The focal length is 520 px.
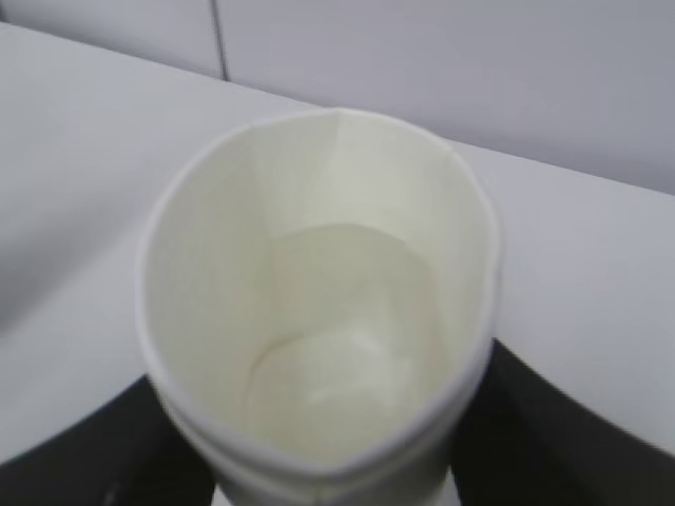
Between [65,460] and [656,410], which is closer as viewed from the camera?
[65,460]

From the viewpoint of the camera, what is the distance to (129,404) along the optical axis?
81 mm

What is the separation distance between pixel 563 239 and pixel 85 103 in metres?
0.383

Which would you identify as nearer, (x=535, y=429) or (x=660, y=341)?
(x=535, y=429)

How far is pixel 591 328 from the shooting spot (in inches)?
9.20

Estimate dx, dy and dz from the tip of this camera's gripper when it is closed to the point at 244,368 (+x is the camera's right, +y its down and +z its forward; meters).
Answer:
(-0.025, 0.011, 0.021)

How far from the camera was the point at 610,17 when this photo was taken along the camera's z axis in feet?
0.894

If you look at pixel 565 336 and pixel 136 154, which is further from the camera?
pixel 136 154

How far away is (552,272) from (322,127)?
18.8cm

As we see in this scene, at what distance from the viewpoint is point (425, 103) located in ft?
1.201

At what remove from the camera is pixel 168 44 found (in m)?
0.487

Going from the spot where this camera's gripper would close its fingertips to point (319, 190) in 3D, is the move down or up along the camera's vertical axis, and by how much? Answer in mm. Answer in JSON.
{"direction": "up", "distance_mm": 36}

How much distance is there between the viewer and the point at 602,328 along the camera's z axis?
9.18 inches

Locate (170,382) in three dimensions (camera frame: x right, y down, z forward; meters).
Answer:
(-0.028, 0.024, 0.084)

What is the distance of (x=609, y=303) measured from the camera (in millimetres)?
243

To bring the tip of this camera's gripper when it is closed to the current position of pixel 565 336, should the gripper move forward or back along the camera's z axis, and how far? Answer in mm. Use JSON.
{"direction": "forward", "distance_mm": 110}

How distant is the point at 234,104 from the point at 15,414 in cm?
26.6

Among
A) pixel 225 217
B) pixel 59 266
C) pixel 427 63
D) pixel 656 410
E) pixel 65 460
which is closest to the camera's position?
pixel 65 460

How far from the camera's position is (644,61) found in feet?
0.904

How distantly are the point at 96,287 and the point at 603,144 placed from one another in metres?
0.303

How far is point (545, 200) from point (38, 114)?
1.299 feet

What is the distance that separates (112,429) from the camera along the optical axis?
7.3cm

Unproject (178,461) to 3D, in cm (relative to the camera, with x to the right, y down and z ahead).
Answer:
(-2.5, 3.5, 7.9)

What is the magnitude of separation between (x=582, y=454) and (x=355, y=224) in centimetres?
7.4

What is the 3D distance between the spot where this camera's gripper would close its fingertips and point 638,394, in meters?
0.155

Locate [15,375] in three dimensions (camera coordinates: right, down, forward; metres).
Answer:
(-0.151, 0.066, 0.242)

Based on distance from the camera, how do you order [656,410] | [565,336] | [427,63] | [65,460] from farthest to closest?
[427,63] → [565,336] → [656,410] → [65,460]
